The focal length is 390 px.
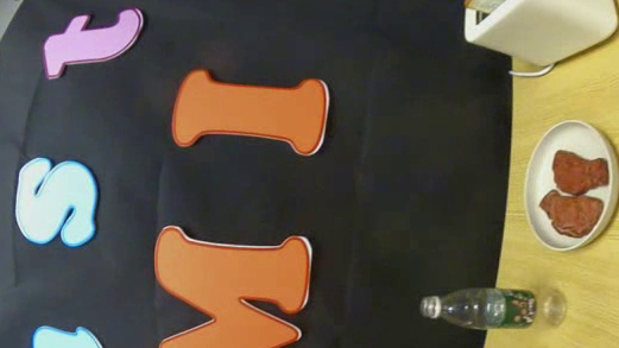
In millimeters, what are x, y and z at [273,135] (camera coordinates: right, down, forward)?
(-65, -80, 696)

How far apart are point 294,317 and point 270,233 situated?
0.18 m

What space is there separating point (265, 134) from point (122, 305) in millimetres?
464

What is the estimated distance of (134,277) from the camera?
0.66 m

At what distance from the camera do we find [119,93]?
0.70 metres

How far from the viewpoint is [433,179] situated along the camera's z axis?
0.69 metres

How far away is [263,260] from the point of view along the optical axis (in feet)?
2.19

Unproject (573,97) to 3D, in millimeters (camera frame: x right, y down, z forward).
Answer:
(395, -158, 483)

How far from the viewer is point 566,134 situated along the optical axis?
478mm

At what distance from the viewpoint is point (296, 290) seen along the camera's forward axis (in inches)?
26.19

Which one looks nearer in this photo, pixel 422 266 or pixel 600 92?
pixel 600 92

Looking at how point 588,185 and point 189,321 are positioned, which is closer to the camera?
point 588,185

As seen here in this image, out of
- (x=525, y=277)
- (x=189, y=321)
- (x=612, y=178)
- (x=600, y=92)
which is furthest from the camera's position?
(x=189, y=321)

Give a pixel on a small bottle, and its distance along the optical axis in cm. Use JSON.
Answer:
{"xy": [487, 308], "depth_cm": 42.4}

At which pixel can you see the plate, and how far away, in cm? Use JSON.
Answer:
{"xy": [542, 166], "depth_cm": 53.7}

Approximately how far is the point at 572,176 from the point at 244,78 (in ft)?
1.93

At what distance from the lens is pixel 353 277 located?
0.67 m

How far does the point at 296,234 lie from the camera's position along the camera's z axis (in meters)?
0.68

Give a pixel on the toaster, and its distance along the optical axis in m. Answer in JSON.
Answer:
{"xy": [539, 8], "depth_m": 0.371}

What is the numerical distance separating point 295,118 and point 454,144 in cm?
30.6
